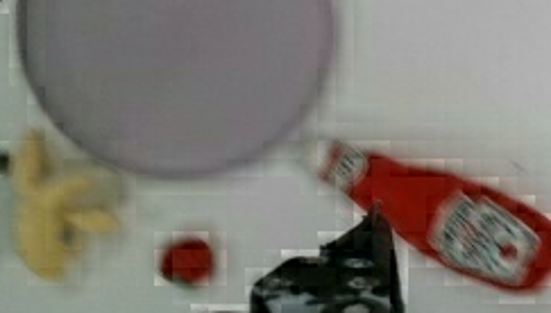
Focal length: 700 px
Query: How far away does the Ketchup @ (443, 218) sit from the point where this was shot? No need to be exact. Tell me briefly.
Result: About 54 cm.
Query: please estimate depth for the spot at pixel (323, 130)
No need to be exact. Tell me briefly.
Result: Depth: 57 cm.
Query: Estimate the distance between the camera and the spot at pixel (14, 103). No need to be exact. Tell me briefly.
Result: Maybe 58 cm.
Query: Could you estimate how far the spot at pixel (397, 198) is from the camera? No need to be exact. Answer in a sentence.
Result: The depth is 54 cm.
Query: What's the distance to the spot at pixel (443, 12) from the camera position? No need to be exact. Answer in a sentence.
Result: I'd say 56 cm.
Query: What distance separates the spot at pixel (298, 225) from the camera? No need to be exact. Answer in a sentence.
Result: The depth is 57 cm.
